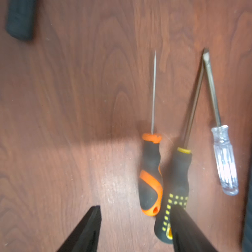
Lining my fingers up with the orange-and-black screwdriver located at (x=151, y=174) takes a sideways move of 0.6 inches right.
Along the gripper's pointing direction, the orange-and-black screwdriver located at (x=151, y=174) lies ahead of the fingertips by 1.9 inches.
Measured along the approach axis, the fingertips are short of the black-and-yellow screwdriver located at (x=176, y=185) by 1.7 inches.
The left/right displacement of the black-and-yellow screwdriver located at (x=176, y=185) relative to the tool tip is 1.6 inches right.
